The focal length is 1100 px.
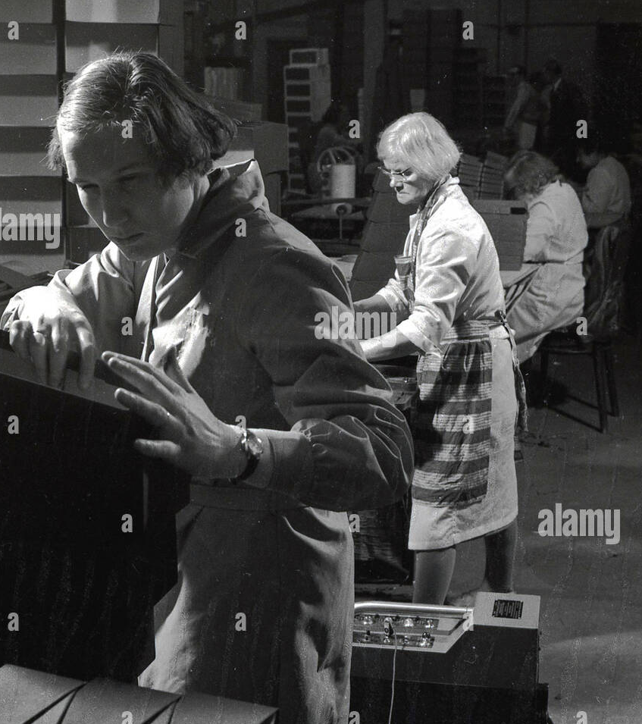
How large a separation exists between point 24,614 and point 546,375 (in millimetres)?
3784

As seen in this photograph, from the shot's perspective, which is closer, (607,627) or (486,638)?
(486,638)

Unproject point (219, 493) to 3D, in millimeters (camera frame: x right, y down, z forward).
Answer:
(-101, 130, 1100)

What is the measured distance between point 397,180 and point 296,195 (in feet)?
4.61

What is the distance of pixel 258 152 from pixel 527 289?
6.69 ft

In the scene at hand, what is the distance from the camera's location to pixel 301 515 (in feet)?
3.71

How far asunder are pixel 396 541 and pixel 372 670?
111cm

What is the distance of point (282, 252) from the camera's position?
1.03 meters

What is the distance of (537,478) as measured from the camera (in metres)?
3.85

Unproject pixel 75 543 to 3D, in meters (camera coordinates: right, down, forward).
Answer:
(-0.20, 0.14, 0.89)

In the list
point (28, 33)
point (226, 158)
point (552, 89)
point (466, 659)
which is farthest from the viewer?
point (552, 89)

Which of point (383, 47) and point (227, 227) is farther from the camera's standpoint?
point (383, 47)

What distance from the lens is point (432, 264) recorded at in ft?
7.69

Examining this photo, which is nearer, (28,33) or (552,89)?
(28,33)

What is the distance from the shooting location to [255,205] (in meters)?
1.07

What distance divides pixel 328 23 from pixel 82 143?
512 centimetres

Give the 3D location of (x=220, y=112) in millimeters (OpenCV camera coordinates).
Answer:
(-97, -241, 1072)

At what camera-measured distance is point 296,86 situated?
210 inches

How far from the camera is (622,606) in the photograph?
2.91 m

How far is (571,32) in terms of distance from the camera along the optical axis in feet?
32.3

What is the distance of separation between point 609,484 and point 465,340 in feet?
5.13

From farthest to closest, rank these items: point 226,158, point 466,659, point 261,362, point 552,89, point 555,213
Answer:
point 552,89 > point 555,213 > point 466,659 > point 226,158 > point 261,362

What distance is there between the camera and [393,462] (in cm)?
101
